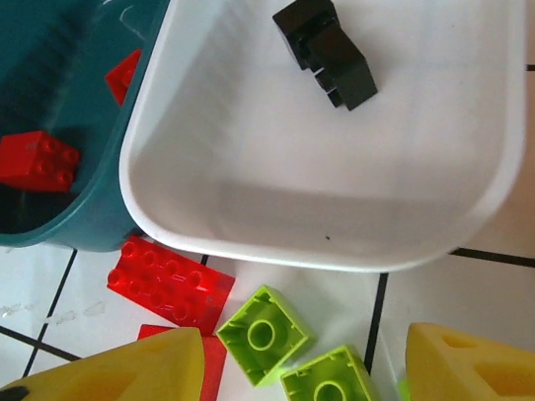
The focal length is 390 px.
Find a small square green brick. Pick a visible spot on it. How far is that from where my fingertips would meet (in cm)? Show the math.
Where the fingertips would meet: at (302, 346), depth ≈ 9.3 cm
Small square green brick: at (267, 332), depth ≈ 17.7 cm
Forward = object depth - fingertip depth = 17.7 - 9.3 = 8.4 cm
Right of the fingertips ≈ -1.4 cm
Down from the fingertips ≈ 2.5 cm
Straight-line distance = √(forward² + right² + down²) = √(8.4² + (-1.4)² + 2.5²) = 8.9 cm
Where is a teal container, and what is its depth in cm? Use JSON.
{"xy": [62, 21], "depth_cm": 31.4}
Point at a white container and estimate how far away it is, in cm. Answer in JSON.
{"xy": [242, 164], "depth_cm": 23.0}
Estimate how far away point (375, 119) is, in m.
0.212
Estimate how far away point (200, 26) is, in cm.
22.0
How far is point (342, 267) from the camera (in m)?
0.127
